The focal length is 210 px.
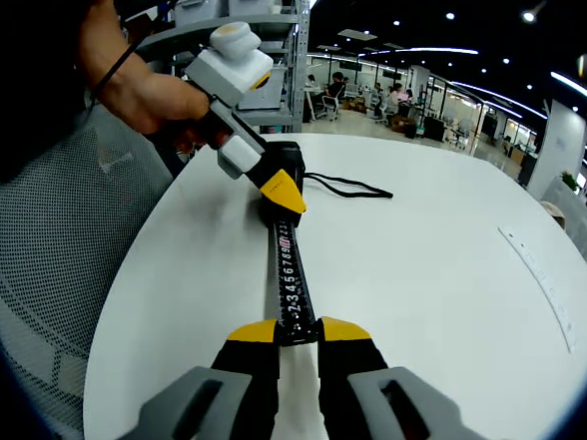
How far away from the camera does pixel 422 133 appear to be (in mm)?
3789

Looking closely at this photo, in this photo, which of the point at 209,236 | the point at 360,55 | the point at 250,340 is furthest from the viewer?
the point at 360,55

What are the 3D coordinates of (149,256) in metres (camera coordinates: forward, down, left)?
(0.193, 0.041, 0.161)

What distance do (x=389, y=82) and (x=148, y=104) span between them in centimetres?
669.2

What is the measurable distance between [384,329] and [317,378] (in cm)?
6.6

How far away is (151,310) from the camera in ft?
0.473

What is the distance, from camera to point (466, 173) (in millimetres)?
449

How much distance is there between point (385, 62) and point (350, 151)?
655.6 cm

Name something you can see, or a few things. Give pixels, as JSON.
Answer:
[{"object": "flat clear ruler-like strip", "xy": [543, 276]}, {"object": "black tape measure case", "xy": [282, 164]}]

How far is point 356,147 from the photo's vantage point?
1.593ft

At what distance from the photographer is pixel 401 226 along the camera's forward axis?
9.63 inches

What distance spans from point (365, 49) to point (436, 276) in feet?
22.535

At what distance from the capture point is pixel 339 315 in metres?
0.154

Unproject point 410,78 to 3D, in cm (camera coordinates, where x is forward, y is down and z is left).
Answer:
(427.5, -401.2, -325.8)

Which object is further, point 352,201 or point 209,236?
point 352,201

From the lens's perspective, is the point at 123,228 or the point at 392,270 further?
the point at 123,228

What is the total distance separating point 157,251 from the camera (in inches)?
7.92

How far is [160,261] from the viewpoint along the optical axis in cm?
19.0
